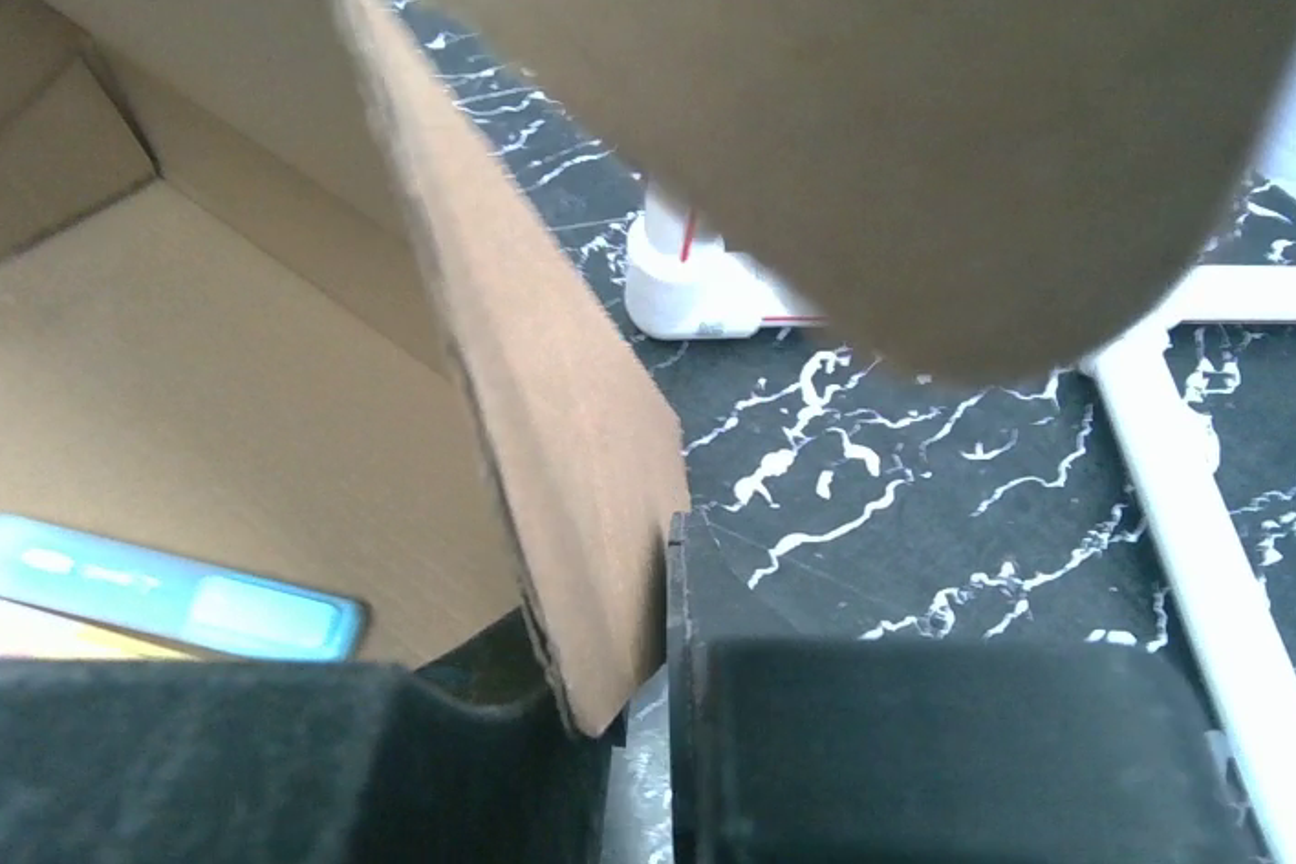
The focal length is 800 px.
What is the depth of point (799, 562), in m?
0.281
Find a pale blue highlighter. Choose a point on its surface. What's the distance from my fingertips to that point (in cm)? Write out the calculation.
Where the fingertips would meet: pixel (651, 530), depth ~ 14.9 cm
Pale blue highlighter: pixel (74, 573), depth ~ 23.4 cm
Ahead = object depth - fingertip depth = 23.4 - 14.9 = 8.5 cm
Right of the fingertips ~ -17.7 cm
Down from the fingertips ~ 2.3 cm
Total distance = sqrt(ahead**2 + right**2 + down**2) = sqrt(8.5**2 + (-17.7)**2 + 2.3**2) = 19.8 cm
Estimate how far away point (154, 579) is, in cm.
23.6
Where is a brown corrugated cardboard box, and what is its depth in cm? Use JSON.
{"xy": [279, 372], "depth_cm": 28.8}
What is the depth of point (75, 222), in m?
0.306
